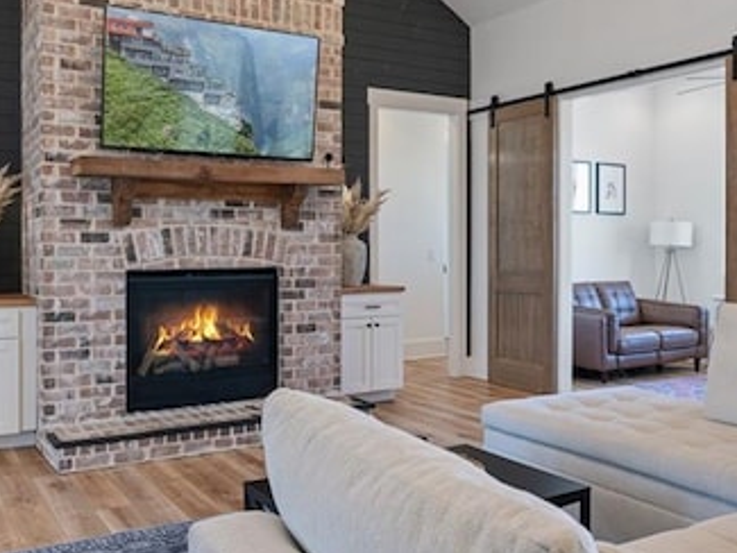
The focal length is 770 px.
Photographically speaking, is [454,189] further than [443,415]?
Yes

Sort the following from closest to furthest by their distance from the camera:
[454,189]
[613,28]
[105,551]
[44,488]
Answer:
[105,551] < [44,488] < [613,28] < [454,189]

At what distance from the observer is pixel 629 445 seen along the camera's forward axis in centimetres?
272

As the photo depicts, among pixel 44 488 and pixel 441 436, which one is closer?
pixel 44 488

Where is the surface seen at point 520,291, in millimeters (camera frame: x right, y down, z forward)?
(1222, 114, 6380)

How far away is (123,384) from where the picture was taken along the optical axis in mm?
4307

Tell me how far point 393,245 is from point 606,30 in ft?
10.4

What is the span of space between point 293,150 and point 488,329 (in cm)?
272

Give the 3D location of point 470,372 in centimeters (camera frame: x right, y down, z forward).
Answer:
(88, 84, 686)

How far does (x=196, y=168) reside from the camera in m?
4.26

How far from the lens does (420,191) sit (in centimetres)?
820

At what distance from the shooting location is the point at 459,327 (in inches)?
272

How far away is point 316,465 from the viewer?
1.21 m

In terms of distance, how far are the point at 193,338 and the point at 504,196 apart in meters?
3.09

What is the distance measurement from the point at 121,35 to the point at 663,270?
6742 millimetres

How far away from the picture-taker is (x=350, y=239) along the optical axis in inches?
225

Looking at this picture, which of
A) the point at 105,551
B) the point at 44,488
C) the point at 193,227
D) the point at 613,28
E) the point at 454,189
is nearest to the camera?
the point at 105,551

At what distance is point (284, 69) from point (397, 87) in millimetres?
1854

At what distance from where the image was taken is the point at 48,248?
160 inches

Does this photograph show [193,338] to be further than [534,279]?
No

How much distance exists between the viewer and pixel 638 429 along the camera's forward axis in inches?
114

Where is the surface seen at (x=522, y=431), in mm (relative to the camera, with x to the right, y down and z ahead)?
(600, 610, 3111)

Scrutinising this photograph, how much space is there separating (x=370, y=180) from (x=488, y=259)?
128cm
